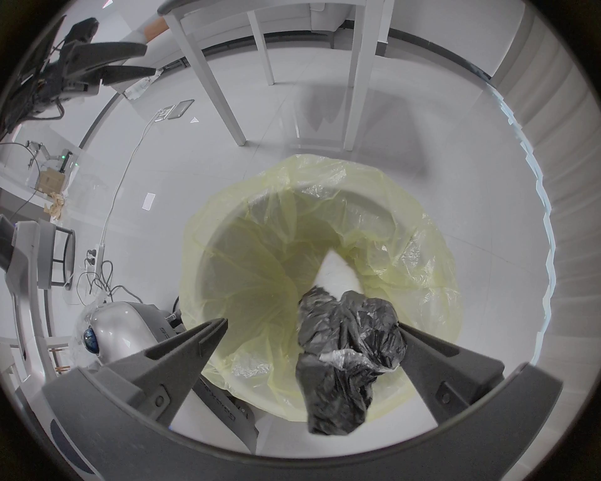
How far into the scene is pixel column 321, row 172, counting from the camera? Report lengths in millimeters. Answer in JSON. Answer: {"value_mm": 144}
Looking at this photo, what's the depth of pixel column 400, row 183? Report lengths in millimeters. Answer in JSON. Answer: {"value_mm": 387}
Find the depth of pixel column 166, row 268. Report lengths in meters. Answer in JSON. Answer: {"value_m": 0.406}
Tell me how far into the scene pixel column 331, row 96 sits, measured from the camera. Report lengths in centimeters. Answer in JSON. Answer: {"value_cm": 47.4}
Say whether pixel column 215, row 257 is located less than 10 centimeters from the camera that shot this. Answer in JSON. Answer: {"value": false}
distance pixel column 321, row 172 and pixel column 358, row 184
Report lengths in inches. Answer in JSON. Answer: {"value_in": 1.4}
